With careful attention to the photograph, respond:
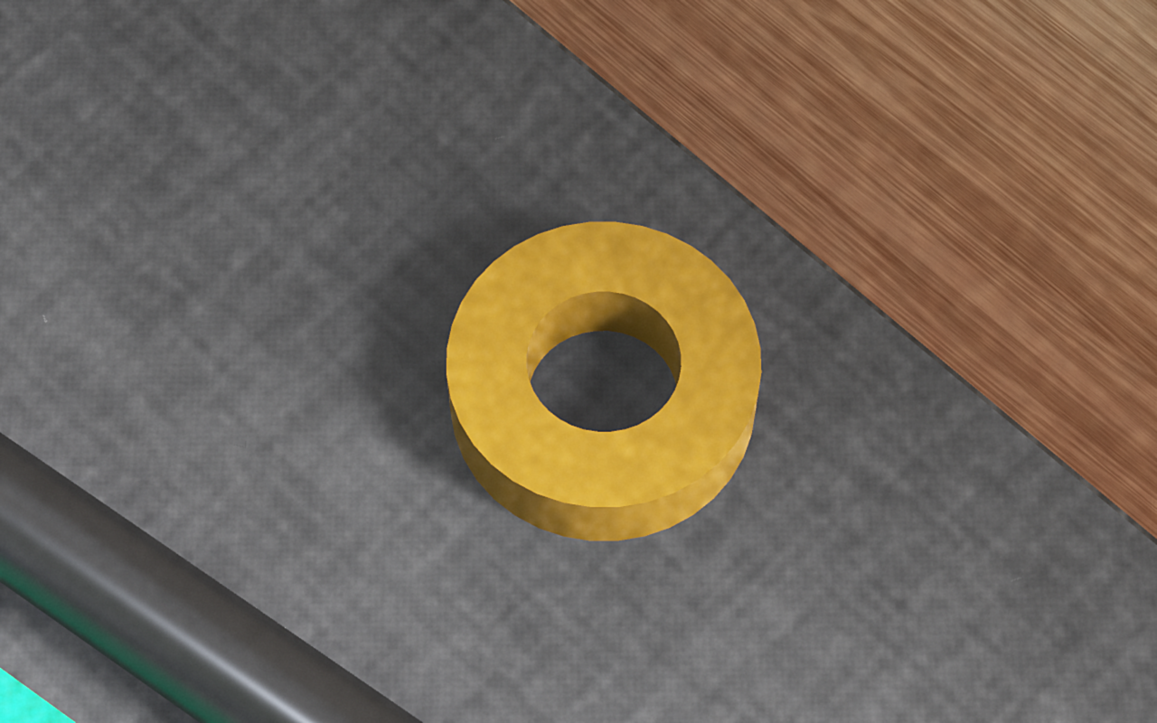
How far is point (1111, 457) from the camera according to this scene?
701 millimetres

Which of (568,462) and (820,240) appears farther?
(820,240)

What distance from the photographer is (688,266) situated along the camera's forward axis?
537 mm

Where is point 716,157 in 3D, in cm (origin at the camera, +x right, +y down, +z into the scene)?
(4.1, -6.0, 75.7)

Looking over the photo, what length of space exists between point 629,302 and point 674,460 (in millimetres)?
38

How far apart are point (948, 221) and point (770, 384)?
148 mm

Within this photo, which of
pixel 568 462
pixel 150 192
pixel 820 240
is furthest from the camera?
pixel 820 240

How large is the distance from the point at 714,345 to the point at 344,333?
82 mm

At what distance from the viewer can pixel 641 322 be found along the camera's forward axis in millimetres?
543

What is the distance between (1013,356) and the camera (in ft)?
2.306

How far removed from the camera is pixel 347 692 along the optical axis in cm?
49.3

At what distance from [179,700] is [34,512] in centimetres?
4.7

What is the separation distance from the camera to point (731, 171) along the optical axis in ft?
2.479

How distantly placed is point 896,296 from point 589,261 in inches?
8.39

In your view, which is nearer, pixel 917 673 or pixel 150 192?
pixel 917 673

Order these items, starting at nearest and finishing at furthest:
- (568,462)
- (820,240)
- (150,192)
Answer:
(568,462) → (150,192) → (820,240)

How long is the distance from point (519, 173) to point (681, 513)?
0.295 feet

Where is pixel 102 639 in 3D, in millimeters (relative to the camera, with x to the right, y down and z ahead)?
(-93, 54, 502)

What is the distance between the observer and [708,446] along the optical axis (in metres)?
0.520

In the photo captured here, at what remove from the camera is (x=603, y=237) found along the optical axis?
0.540 m

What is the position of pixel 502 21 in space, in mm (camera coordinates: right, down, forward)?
(-17, -78, 585)

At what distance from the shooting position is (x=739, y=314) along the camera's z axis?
0.533 metres
